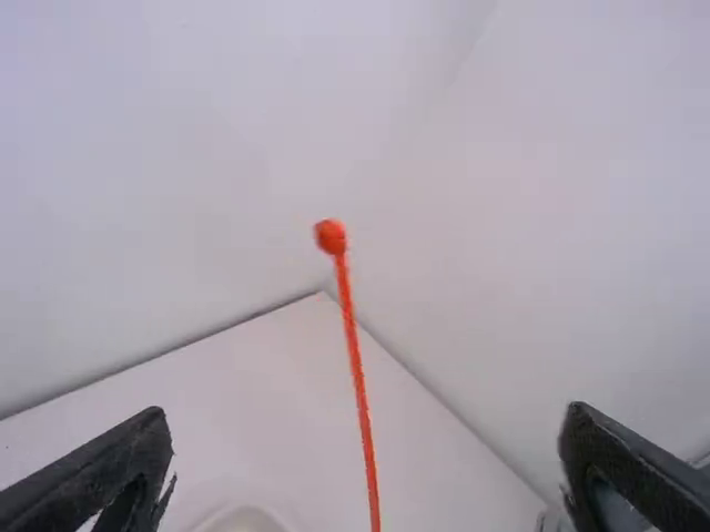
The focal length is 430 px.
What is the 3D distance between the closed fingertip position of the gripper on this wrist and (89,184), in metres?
0.44

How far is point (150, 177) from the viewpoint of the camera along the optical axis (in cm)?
46.9

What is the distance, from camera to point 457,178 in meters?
0.88

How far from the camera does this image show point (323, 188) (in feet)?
2.52

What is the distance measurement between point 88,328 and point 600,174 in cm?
82.5

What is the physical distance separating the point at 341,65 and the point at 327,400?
1.867 feet

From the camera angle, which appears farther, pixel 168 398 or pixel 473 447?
pixel 473 447

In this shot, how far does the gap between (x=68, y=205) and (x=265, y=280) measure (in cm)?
43.2

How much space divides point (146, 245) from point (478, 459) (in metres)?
0.77

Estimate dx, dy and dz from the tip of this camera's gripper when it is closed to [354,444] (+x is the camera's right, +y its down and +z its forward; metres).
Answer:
(-0.018, 0.273, 0.665)

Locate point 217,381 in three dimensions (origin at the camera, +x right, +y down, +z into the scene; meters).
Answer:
(-0.240, 0.183, 0.708)

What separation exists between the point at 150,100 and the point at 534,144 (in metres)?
0.65

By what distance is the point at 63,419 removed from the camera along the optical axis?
1.768 ft

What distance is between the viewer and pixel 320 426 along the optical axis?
751 millimetres

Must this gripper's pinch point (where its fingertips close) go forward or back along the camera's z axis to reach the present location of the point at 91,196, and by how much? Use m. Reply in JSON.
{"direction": "forward", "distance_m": 0.333}

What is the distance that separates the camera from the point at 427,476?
2.611 feet

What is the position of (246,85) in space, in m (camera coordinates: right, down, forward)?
(-0.134, -0.210, 0.490)

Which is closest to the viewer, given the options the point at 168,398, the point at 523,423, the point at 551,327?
the point at 168,398

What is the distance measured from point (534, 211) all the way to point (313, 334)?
1.687 feet

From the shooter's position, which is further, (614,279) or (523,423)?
(523,423)

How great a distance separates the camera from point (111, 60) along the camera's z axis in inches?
14.28

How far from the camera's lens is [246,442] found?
64.9 cm

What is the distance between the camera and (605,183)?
75.1 centimetres

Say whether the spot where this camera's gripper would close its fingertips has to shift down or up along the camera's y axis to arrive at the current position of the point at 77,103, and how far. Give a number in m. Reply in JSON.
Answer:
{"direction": "up", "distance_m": 0.175}

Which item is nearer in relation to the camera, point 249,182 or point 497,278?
point 249,182

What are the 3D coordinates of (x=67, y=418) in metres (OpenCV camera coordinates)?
(-0.376, 0.187, 0.541)

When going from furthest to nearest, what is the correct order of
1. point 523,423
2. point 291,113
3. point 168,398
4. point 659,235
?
point 523,423 → point 659,235 → point 168,398 → point 291,113
